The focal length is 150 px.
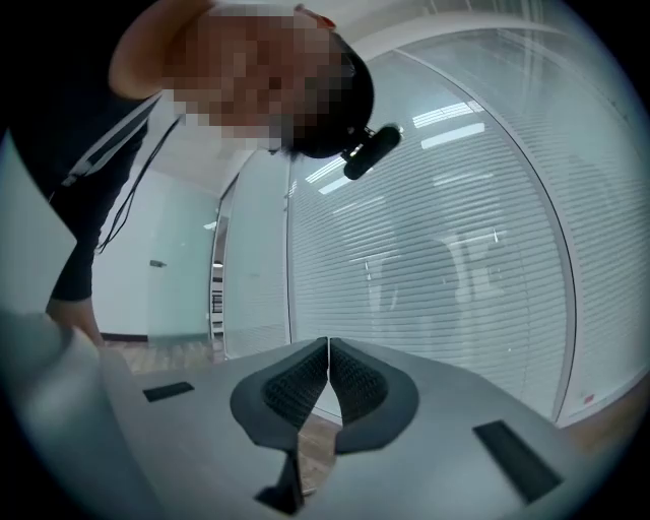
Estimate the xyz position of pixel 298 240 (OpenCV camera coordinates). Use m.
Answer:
(-0.148, -0.098, 0.771)

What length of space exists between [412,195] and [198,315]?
2745mm

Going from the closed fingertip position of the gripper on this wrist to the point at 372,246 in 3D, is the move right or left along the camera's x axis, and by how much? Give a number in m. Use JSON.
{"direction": "right", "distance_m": 0.168}

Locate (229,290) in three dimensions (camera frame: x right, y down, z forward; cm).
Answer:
(-90.9, 29.3, 126.8)

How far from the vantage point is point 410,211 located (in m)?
0.465

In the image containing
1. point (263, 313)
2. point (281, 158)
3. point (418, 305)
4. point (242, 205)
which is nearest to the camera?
point (418, 305)

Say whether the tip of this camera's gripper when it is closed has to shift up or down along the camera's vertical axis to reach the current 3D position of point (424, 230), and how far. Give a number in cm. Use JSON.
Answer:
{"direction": "up", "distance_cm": 14.6}

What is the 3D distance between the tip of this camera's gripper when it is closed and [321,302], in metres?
0.539

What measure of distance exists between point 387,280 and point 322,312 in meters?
0.298

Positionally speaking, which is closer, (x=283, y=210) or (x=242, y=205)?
(x=283, y=210)

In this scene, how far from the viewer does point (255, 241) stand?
1054 mm

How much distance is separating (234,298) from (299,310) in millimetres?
819

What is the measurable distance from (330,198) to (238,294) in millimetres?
1032

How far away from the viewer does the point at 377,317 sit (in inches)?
19.11

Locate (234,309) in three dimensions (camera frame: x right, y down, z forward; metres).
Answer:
(-0.788, 0.423, 1.153)

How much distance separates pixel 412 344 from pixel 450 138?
73.4 cm

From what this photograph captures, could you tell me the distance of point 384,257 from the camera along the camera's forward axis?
50.2 cm

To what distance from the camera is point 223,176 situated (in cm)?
218.0

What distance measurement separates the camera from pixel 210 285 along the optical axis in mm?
1971

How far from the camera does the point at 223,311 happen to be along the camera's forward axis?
1.309m

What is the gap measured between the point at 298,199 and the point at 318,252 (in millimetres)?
362

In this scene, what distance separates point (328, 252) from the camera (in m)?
0.645

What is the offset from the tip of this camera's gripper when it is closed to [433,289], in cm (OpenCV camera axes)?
(32.0, 3.7, 28.9)

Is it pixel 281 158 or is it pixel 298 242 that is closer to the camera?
pixel 298 242

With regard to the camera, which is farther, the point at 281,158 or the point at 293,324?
the point at 281,158

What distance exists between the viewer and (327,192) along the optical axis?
2.302ft

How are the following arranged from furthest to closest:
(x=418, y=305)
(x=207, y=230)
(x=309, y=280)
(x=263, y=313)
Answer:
(x=207, y=230), (x=263, y=313), (x=309, y=280), (x=418, y=305)
